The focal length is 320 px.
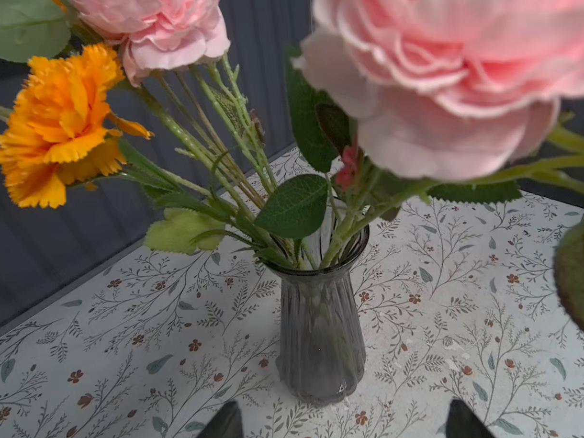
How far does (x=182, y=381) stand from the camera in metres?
0.417

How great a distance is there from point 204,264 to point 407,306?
340mm

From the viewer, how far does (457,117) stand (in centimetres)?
5.7

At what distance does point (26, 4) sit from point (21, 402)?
17.29 inches

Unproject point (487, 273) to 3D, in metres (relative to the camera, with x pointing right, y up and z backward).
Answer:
(0.312, -0.081, -0.468)

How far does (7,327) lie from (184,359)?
10.95 inches

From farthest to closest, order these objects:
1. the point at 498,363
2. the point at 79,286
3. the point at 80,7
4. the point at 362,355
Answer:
1. the point at 79,286
2. the point at 498,363
3. the point at 362,355
4. the point at 80,7

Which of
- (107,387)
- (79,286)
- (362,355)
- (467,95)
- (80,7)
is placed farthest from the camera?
(79,286)

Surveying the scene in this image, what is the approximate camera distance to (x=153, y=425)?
0.383 meters

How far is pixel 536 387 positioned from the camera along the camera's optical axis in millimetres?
335

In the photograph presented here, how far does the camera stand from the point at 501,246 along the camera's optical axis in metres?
0.504

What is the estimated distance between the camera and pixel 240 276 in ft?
1.766

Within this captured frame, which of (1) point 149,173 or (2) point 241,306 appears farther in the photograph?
(2) point 241,306

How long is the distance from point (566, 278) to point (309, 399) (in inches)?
13.28

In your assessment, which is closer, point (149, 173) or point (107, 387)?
point (149, 173)

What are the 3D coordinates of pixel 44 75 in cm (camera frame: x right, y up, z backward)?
(-10.2, 5.6, -15.7)

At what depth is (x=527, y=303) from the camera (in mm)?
418

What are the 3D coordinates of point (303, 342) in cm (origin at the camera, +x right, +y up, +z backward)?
(1.3, -11.3, -31.2)

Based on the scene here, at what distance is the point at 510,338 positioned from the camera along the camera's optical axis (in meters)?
0.384

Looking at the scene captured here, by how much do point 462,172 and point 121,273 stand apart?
0.611 meters

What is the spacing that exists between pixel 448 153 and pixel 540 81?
1.8cm

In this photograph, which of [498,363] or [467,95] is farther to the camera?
[498,363]

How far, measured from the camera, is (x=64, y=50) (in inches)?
7.59
